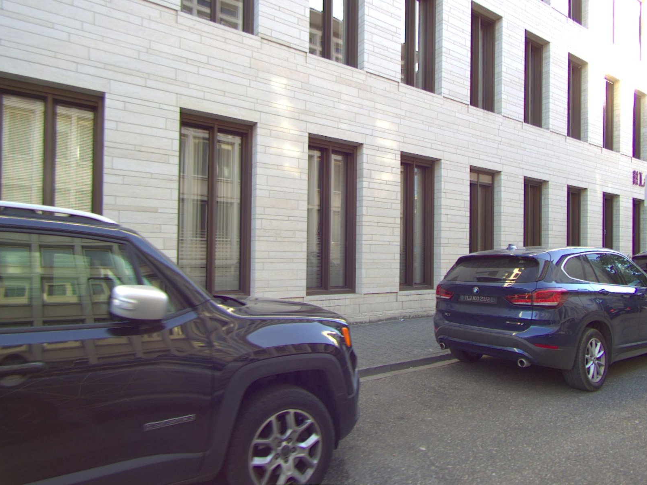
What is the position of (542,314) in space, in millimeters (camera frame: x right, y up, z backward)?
(2323, -738, -4304)

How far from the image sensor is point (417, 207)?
399 inches

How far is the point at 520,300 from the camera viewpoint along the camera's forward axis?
14.6 feet

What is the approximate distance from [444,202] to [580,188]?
7032 mm

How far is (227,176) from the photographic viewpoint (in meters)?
7.36

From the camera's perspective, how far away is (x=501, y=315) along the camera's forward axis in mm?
4584

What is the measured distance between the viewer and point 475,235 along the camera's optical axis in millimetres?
11242

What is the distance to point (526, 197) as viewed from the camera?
12452mm

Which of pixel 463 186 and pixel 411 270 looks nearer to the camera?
pixel 411 270

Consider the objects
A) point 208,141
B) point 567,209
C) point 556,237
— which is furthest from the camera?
point 567,209

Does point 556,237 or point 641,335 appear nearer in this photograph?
point 641,335

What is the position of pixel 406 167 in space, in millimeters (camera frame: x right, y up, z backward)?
(1973, 1710, -9552)

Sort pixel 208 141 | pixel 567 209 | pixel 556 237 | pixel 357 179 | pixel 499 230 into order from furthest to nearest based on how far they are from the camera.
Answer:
pixel 567 209, pixel 556 237, pixel 499 230, pixel 357 179, pixel 208 141

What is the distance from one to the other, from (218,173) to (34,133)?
276cm

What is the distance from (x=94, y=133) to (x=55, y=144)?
576mm

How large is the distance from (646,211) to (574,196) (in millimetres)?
5325

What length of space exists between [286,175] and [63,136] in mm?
3526

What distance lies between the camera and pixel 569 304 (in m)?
4.31

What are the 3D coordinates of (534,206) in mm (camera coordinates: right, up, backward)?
(6527, 1077, -12529)

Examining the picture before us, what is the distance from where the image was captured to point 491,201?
11.1 metres

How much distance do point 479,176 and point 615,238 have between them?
7820 millimetres

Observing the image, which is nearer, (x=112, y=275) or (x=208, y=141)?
(x=112, y=275)

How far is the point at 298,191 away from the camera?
746 cm
